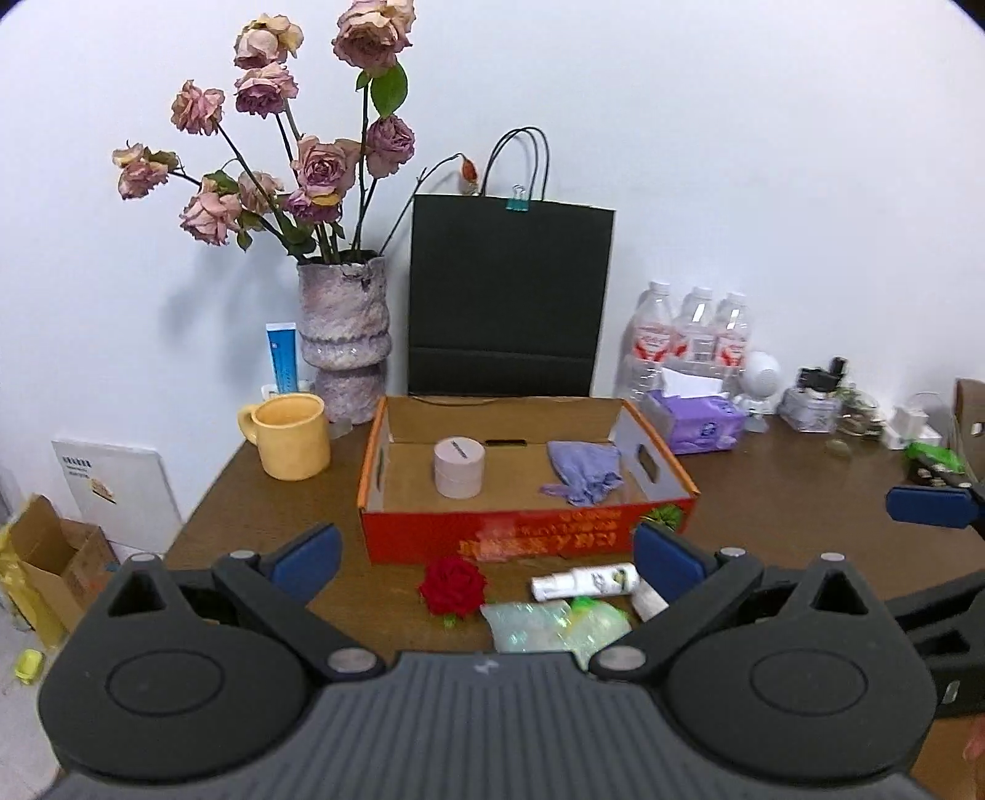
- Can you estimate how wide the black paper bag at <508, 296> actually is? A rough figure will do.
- about 10 inches
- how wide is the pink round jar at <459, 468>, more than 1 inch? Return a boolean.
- true
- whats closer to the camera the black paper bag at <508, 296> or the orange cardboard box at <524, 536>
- the orange cardboard box
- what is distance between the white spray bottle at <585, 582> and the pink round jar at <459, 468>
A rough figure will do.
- about 7 inches
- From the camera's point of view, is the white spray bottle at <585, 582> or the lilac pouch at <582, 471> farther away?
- the lilac pouch
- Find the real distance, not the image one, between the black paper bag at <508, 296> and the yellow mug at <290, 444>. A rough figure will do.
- about 13 inches
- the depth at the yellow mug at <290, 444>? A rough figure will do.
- about 20 inches
